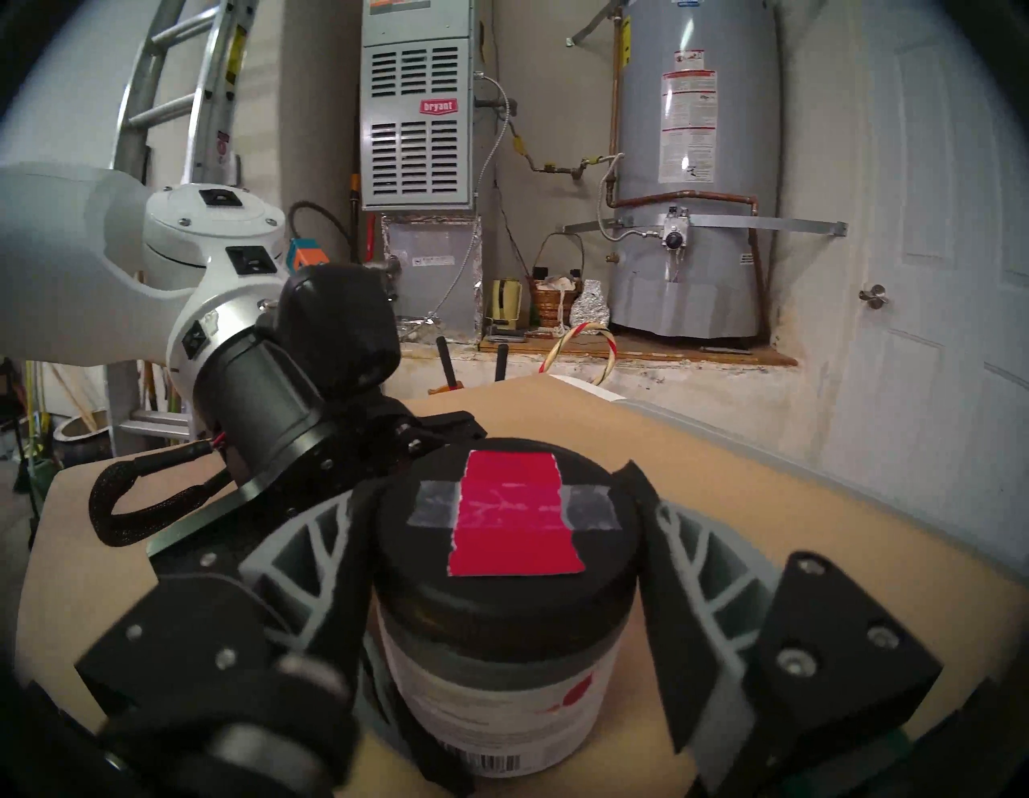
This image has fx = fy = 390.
Jaw opening for the lid @ <506, 602> (millimetres)?
Answer: 59
Let me know the depth of the lid @ <506, 602>. In millimetres, please.
Answer: 73
